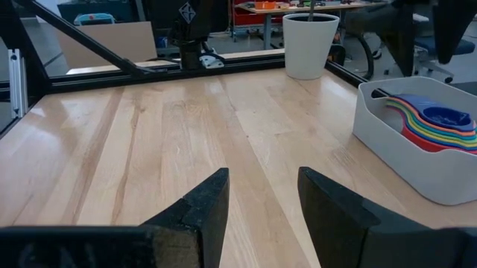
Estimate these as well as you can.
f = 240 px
(1) For alignment with the pale grey basket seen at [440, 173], what lateral step should the arm take? (in cm) Digits only. Positive means right.
Solution: 21.2
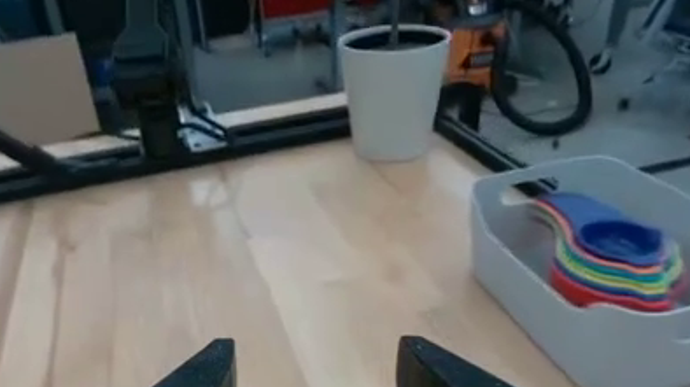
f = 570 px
(2) For alignment with the pale grey basket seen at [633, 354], what lateral step should the arm take? (in cm) Digits only. Count right as positive.
Solution: 21.4
